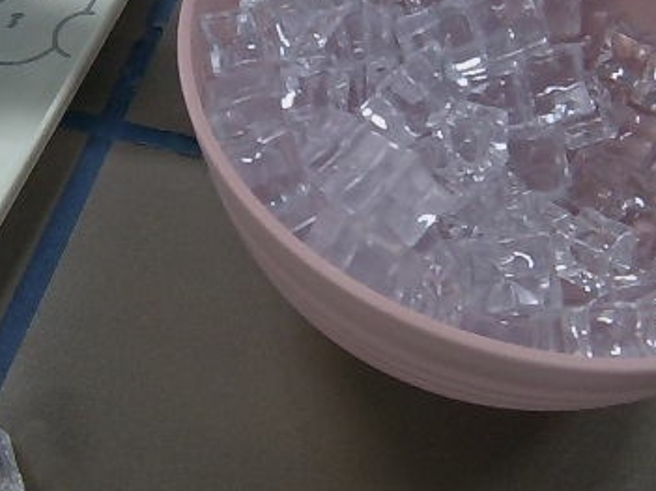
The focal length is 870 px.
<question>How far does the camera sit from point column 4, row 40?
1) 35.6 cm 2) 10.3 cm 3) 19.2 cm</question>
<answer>1</answer>
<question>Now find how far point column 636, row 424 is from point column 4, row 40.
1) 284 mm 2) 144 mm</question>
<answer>1</answer>
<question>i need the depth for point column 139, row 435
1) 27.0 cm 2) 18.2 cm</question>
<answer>1</answer>
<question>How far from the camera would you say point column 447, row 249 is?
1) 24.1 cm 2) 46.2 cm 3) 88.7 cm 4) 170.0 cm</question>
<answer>1</answer>
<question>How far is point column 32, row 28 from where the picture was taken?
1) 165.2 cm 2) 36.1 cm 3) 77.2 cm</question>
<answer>2</answer>
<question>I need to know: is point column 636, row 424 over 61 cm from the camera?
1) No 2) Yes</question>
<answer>1</answer>
